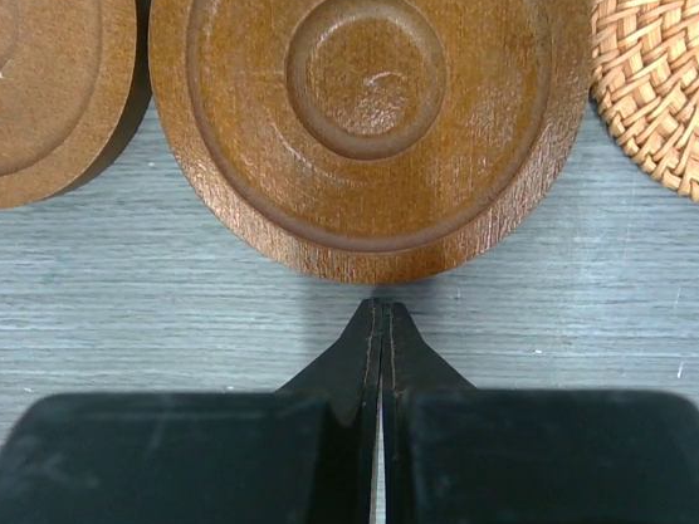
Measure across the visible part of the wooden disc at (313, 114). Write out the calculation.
Physical size: about 10.6 cm
Endpoints: (160, 114), (581, 114)
Apparent size = 581 - 160 = 421 px
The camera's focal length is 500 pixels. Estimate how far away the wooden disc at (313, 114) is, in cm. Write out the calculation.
Distance = focal length * physical size / apparent size = 500 * 10.6 / 421 = 12.6 cm
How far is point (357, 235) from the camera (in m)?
0.133
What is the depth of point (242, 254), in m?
0.149
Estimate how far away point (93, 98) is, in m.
0.128
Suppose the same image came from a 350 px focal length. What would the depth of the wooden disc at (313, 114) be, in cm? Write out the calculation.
Distance = focal length * physical size / apparent size = 350 * 10.6 / 421 = 8.8 cm
